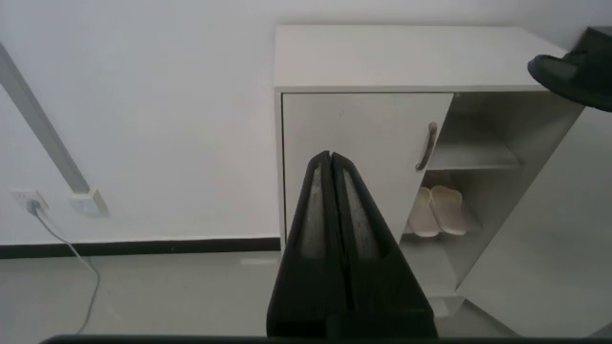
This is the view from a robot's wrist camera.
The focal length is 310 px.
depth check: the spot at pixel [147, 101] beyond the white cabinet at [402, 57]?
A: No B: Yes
B
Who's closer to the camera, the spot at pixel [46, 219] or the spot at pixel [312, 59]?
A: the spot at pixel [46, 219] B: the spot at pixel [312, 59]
B
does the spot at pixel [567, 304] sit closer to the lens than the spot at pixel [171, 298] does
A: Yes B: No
A
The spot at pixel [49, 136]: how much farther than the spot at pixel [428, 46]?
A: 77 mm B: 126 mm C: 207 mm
C
